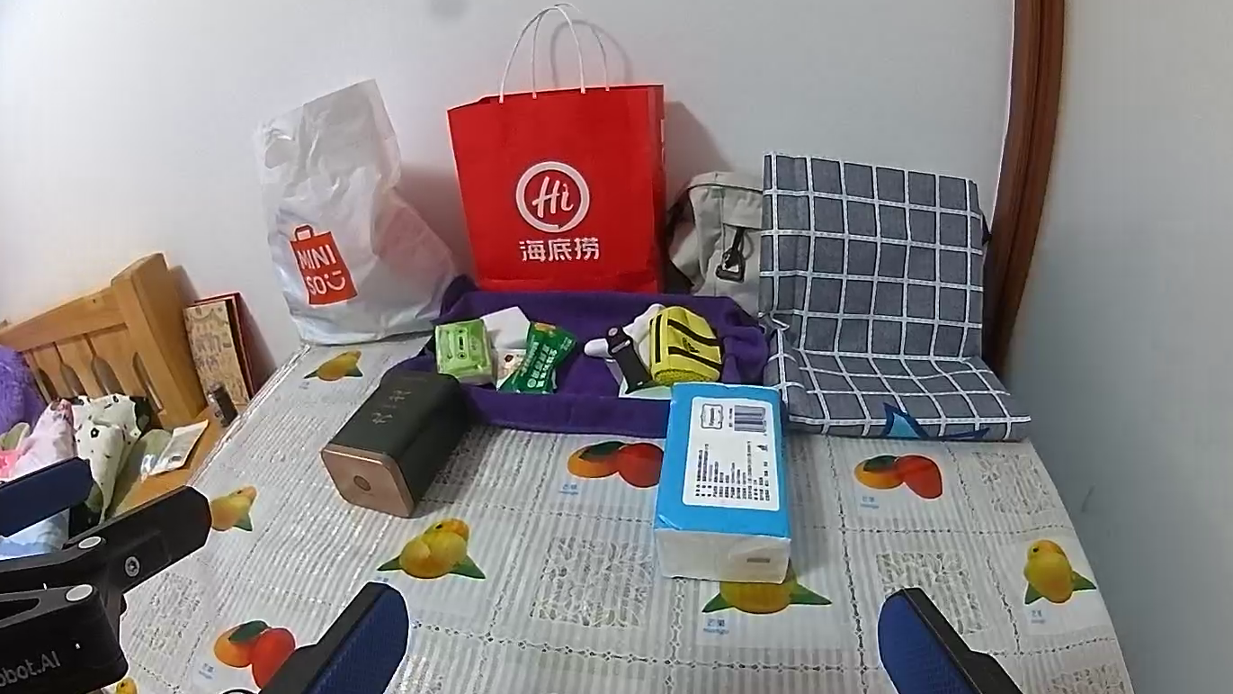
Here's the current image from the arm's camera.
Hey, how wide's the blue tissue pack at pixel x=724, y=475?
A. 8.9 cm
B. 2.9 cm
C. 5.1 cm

A.

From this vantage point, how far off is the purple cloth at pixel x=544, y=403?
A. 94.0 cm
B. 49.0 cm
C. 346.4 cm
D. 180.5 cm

B.

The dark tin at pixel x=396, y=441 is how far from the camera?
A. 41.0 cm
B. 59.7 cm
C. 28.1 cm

A.

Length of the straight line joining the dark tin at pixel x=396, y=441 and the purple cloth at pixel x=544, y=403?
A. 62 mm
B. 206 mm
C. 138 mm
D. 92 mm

C.

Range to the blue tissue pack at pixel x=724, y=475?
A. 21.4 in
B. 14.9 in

B.

